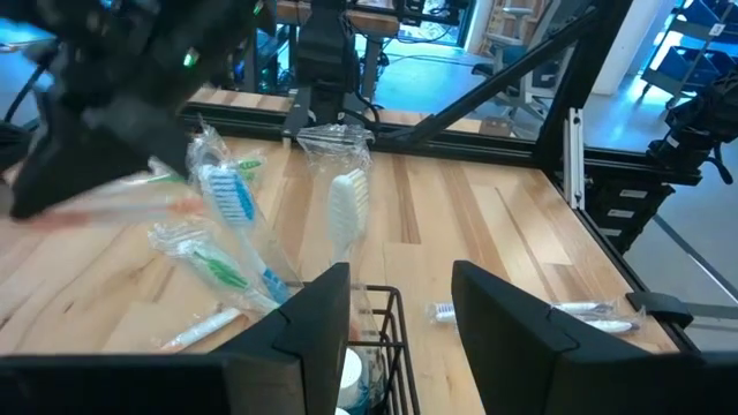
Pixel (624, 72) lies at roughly 143 inches from the camera.
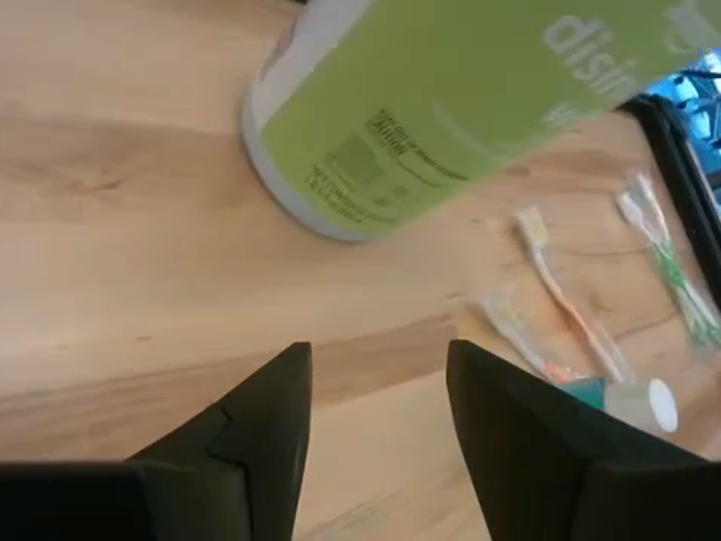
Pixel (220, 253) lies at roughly 8 inches from the camera.
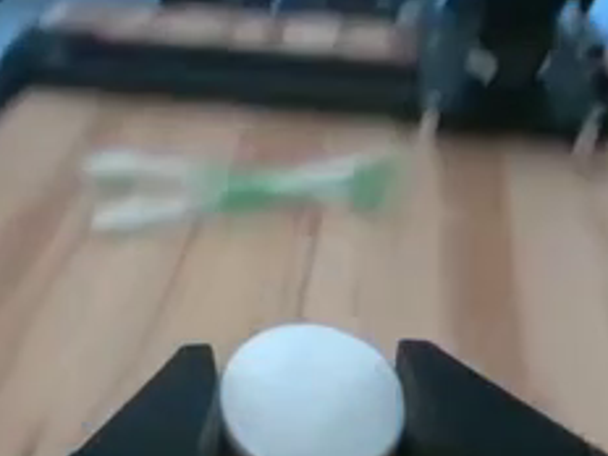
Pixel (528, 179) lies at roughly 22 inches from the camera.
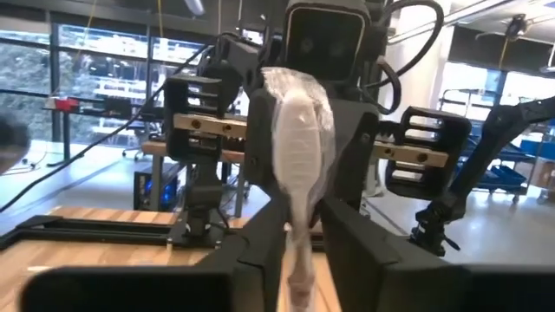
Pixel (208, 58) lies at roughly 19 inches from the camera.
